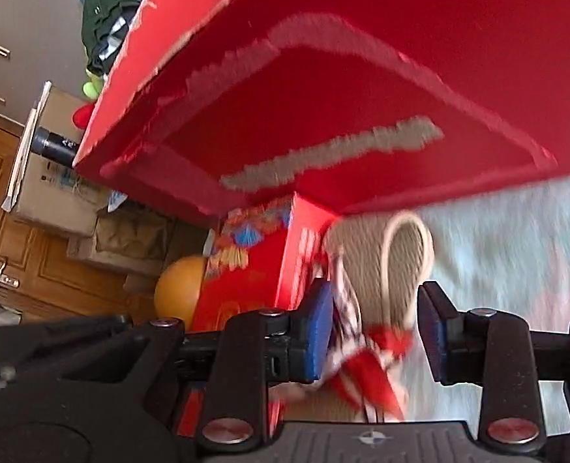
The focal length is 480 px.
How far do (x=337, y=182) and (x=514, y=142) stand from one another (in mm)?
74

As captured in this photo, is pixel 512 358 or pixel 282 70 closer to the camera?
pixel 512 358

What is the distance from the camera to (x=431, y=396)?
0.541 feet

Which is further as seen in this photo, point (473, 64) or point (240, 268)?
point (240, 268)

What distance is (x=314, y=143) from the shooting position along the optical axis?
160mm

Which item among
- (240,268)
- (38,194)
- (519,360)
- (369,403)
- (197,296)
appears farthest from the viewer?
(38,194)

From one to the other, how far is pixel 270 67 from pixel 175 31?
0.693 ft

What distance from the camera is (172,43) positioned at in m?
0.300

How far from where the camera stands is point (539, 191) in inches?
5.95

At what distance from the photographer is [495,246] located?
0.530ft

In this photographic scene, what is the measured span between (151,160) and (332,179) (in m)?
0.081

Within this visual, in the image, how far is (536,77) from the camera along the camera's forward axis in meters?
0.101

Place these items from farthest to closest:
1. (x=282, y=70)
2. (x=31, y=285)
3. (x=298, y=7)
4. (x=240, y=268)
(x=31, y=285), (x=240, y=268), (x=282, y=70), (x=298, y=7)

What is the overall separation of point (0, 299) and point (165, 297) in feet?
6.598

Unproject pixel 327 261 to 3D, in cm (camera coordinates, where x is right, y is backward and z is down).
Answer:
(1.7, -19.4, 1.2)

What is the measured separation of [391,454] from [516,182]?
0.129m

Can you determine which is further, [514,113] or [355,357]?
[355,357]

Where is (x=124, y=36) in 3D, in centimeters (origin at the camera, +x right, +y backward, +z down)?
(-26.1, -68.7, -29.0)

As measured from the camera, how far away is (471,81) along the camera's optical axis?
0.109 metres

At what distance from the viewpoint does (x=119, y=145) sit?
200 millimetres

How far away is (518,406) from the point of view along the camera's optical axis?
60mm

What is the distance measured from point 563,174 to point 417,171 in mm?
51

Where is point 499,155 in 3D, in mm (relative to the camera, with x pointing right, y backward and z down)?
(67, -141, -23)
